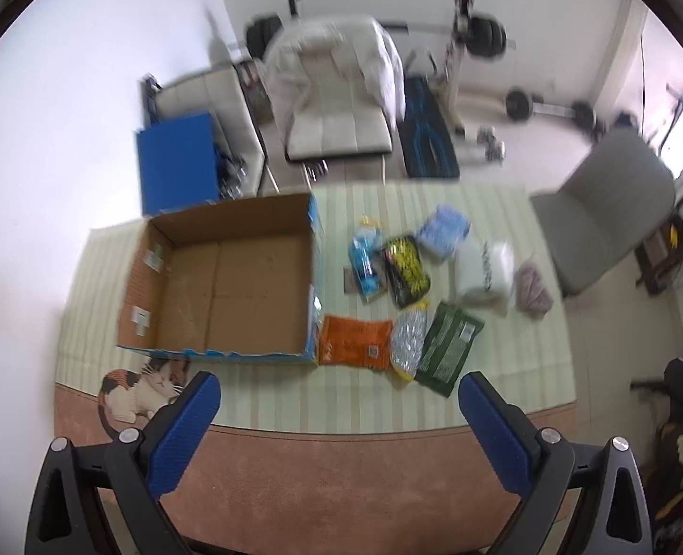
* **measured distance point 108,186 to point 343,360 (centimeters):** 92
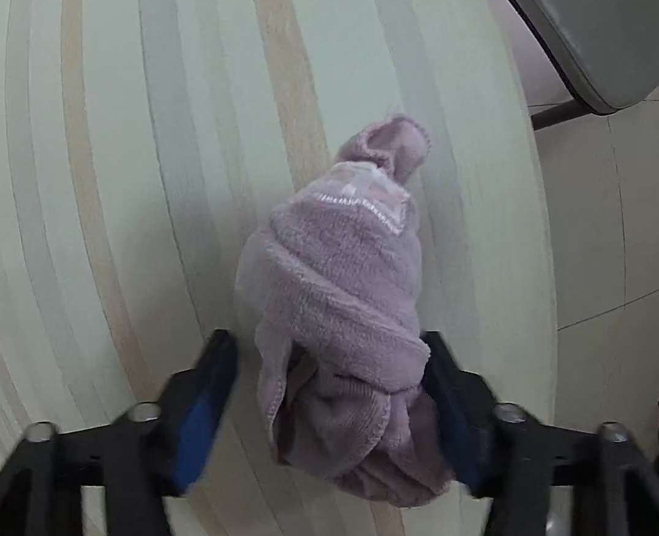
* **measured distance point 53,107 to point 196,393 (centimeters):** 13
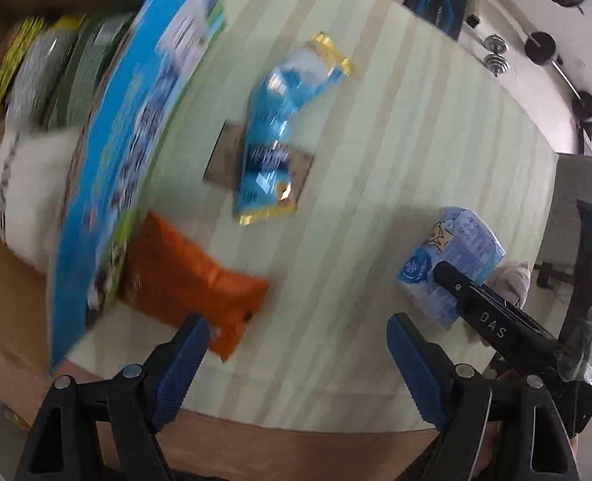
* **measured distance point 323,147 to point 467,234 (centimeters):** 14
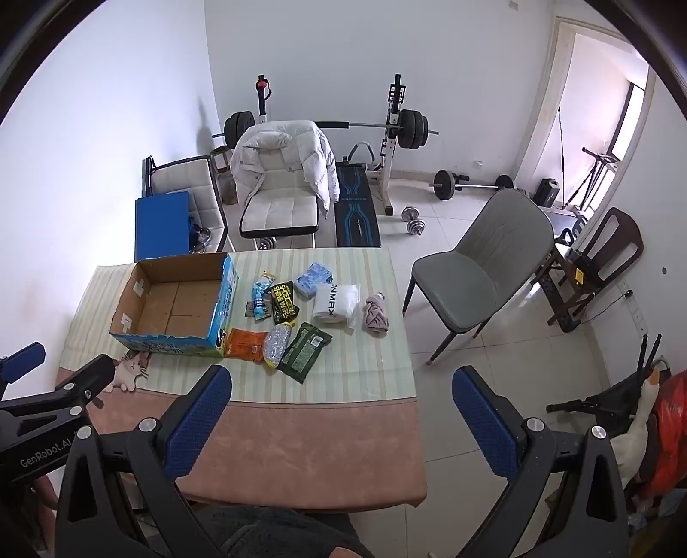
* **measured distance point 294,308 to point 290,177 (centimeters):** 110
